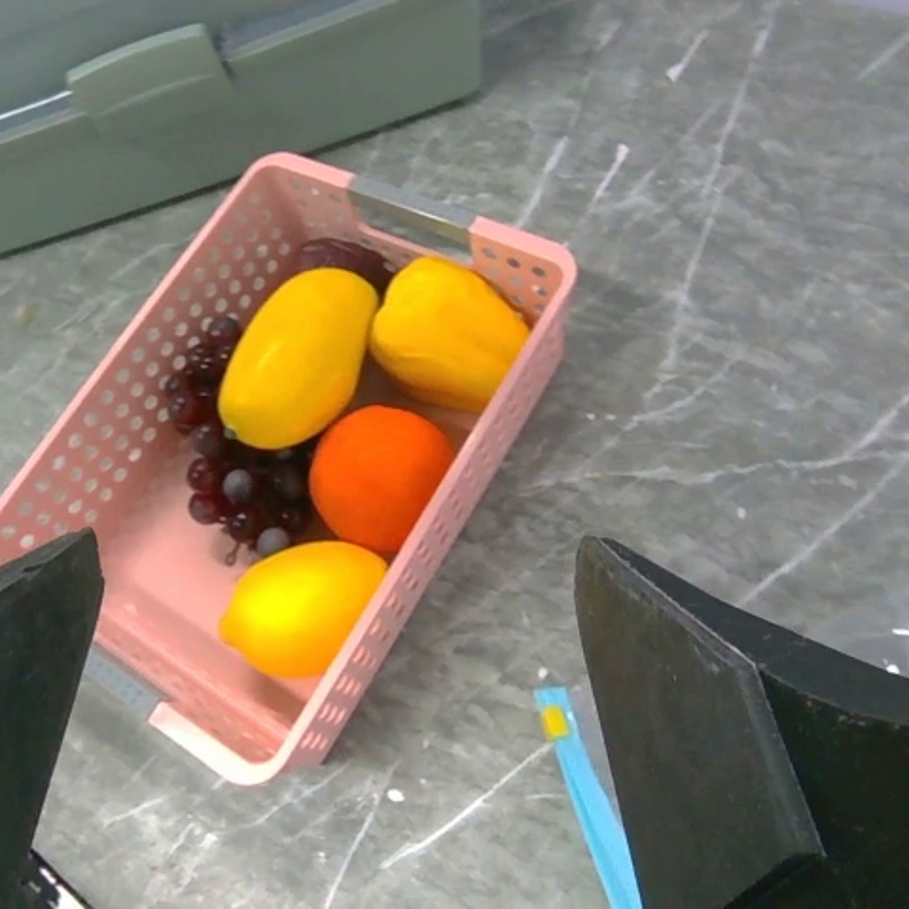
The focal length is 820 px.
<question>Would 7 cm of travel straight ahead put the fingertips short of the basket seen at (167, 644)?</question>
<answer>Yes.</answer>
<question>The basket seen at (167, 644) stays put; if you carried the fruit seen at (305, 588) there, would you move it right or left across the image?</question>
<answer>Left.</answer>
